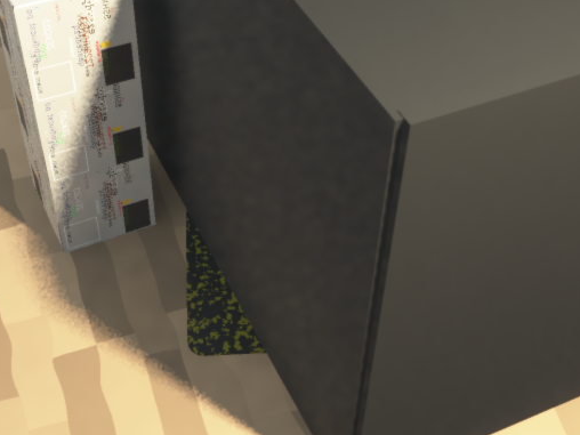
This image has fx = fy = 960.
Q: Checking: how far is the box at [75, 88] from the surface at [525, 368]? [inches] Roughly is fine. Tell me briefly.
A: Roughly 12 inches in a straight line.
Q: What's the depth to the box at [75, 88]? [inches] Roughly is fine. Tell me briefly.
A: Around 22 inches.
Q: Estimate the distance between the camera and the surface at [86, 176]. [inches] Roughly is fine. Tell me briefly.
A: Depth: 24 inches.
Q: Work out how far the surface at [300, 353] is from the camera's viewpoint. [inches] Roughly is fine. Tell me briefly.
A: Depth: 21 inches.
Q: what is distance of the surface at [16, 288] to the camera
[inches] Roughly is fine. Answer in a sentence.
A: It's 25 inches away.
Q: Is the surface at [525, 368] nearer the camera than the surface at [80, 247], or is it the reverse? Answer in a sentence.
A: The closer one is the surface at [525, 368].
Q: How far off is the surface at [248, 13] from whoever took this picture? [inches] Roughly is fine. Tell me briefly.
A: Depth: 17 inches.
